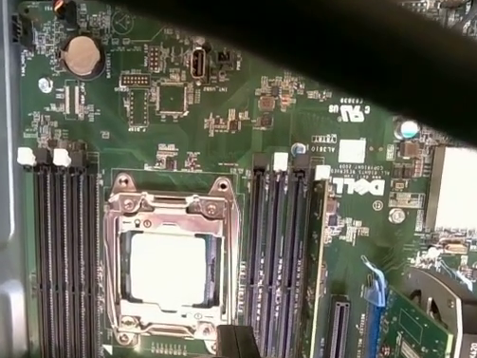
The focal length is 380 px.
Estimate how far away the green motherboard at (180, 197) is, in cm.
20.3
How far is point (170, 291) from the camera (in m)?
0.209
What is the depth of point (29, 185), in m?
0.215
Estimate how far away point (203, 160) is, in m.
0.204
